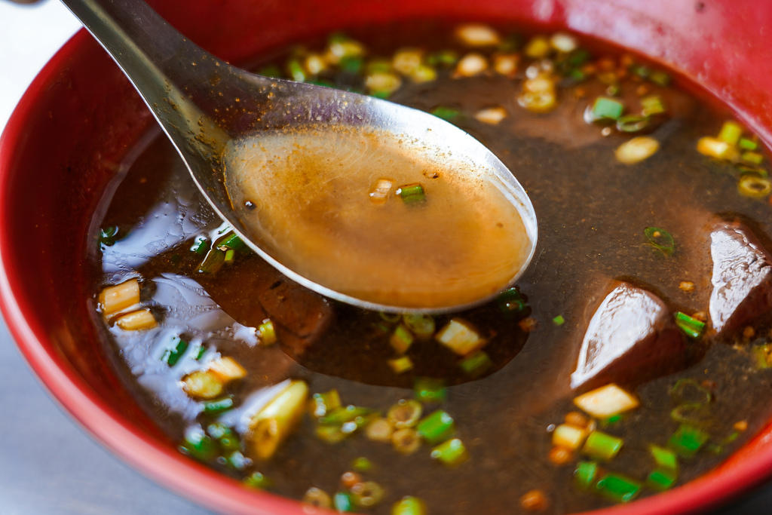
Tell me the width of the dark meat cube near (629, 341) in the real world. Answer in cm. About 2.2 cm.
